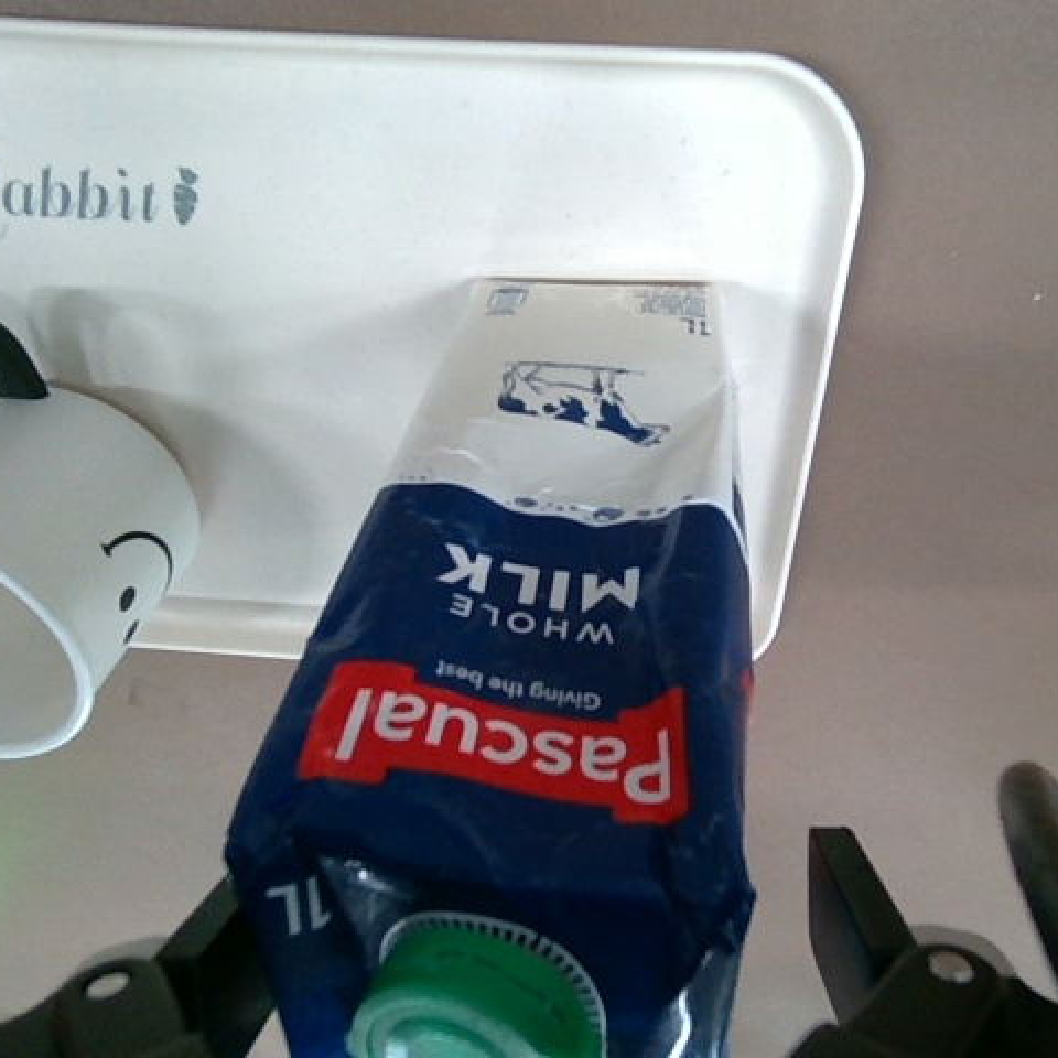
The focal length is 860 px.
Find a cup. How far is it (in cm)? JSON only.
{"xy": [16, 574], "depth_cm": 22.6}
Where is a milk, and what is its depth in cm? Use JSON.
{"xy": [534, 662], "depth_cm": 13.4}
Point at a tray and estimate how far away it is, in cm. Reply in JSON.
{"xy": [344, 265], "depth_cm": 26.1}
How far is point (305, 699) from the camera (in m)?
0.126
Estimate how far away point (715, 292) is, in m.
0.255
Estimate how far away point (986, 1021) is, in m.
0.095
